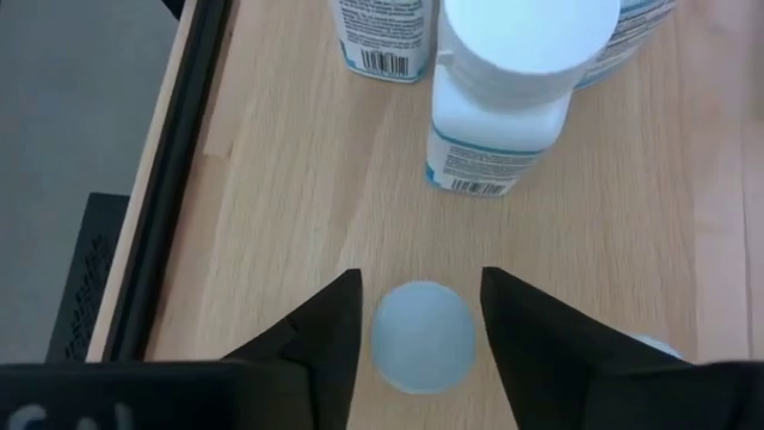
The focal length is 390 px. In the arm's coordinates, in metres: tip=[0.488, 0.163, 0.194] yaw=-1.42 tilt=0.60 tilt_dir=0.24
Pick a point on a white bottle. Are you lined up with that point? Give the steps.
White bottle: at (521, 47)
Going straight down, the gripper lands at: (421, 286)
Error right in the picture ~ 0.021 m
Error up in the picture ~ 0.047 m
Picture right, in the arm's axes = (cos(yaw), sin(yaw)) = (cos(-1.42), sin(-1.42)) = (0.150, -0.989)
Picture up, in the arm's axes = (-sin(yaw), cos(yaw)) = (0.989, 0.150)
Move = error right * picture right + error up * picture up = 0.021 * (0.150, -0.989) + 0.047 * (0.989, 0.150) = (0.050, -0.014) m
Target = tip + move = (0.488, 0.163) + (0.050, -0.014) = (0.538, 0.149) m
Distance to move = sqrt(0.050**2 + (-0.014)**2) = 0.052 m
Lined up (within 0.02 m)? 0.052 >= 0.02, so no
